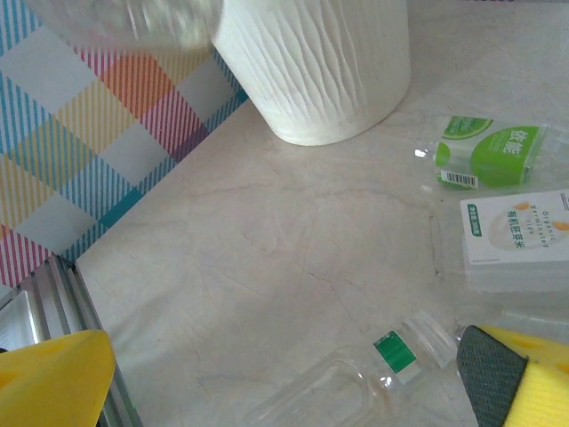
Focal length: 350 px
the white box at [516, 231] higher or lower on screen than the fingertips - Higher
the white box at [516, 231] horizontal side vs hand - Right
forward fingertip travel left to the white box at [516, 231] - 15.9 centimetres
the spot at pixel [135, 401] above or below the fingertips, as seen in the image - Below
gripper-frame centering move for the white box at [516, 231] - Right by 17.4 centimetres, down by 5.3 centimetres
